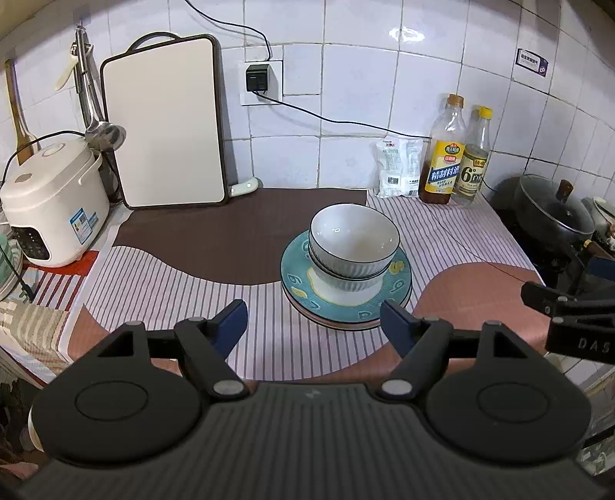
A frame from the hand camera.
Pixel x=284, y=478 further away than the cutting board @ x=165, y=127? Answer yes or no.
no
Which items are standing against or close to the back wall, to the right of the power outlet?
A white packet and two bottles.
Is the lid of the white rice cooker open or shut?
The rice cooker's lid is shut.
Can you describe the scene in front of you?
I'm looking at a kitchen counter against a white tiled wall, with my black gripper jaws in the foreground. Bowls and plates are stacked in the middle of a striped and brown covering. Around them are a white rice cooker on the left, a white board leaning on the wall, and bottles and a lidded pan on the right.
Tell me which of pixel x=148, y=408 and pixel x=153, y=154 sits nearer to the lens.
pixel x=148, y=408
